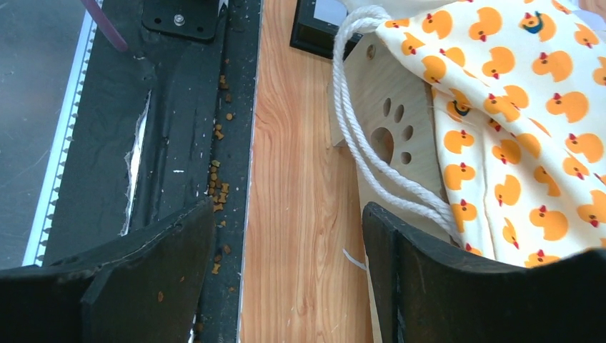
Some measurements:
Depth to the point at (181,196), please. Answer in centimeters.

27.5 cm

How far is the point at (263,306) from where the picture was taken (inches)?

10.7 in

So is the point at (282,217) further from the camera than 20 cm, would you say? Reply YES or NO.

YES

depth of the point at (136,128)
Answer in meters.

0.275 m

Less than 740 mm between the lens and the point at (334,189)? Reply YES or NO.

YES

